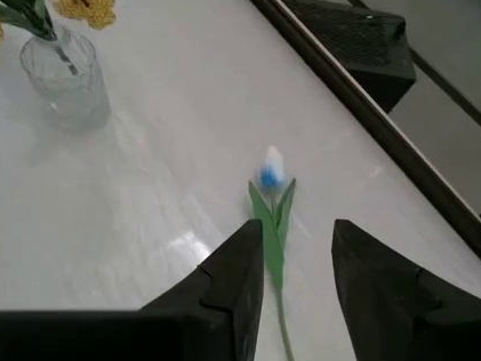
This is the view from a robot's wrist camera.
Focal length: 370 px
Suppose the long green leaf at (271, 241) leans over sideways onto the vase. Which side of the long green leaf should be propped, left or right, camera's view? -> Left
If the camera image were flipped horizontally, on which side of the long green leaf would the vase appear, left or right? -> Right
If objects were handed over in order from the top of the image to the bottom, which of the long green leaf or the vase would be handed over first? -> The vase
Sorting by position in the frame with the lowest in the image listed first, which of the long green leaf or the vase comes first? -> The long green leaf
